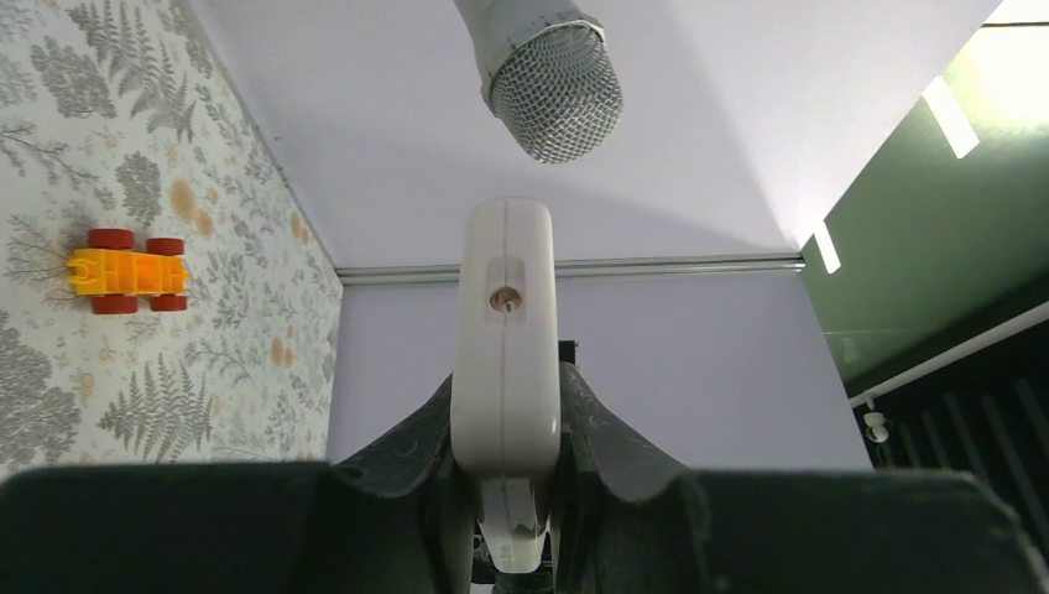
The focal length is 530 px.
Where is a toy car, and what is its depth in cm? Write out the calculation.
Pixel: (118, 272)
Edge pixels: (128, 230), (128, 313)
Span in the image = 313 - 230 = 83 px
Actual span ≈ 6.1 cm
Depth = focal length × actual span / span in the image = 530 × 6.1 / 83 = 39.0 cm
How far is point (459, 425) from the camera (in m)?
0.09
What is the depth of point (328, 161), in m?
0.79
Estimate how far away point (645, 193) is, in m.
0.91
